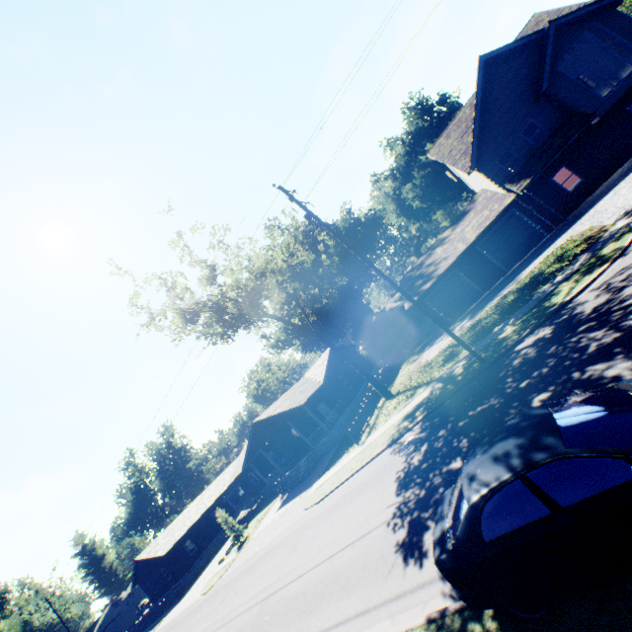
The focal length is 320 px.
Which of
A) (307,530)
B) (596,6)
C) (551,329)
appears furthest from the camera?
(596,6)

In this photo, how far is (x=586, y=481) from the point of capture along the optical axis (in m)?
3.76

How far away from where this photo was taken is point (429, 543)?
7.38m

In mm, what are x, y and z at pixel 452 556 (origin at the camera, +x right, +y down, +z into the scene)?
(2044, 3594, 4723)

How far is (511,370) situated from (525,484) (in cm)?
760

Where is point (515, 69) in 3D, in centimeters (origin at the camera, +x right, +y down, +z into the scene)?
(1294, -1595, 2045)

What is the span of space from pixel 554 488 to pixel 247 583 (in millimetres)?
19422

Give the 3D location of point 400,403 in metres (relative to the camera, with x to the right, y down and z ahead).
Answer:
(5.30, 5.49, 19.84)

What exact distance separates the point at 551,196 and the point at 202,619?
34.9 meters

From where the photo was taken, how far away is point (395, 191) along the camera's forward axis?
199ft

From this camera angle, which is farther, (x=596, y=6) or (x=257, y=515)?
(x=257, y=515)

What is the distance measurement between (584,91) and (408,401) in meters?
20.9

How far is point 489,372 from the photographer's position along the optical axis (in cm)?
1209

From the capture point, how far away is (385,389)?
2356cm

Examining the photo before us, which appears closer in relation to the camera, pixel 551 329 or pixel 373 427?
pixel 551 329

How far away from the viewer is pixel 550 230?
2161cm

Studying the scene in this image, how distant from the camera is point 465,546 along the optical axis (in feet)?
15.1

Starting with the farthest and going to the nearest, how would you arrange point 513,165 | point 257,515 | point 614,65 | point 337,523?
point 257,515, point 513,165, point 614,65, point 337,523

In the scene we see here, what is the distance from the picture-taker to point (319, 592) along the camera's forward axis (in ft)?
32.4

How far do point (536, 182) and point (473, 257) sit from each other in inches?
238

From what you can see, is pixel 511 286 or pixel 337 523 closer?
pixel 337 523

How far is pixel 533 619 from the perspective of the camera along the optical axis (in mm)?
4246

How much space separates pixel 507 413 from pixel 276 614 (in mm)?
10711
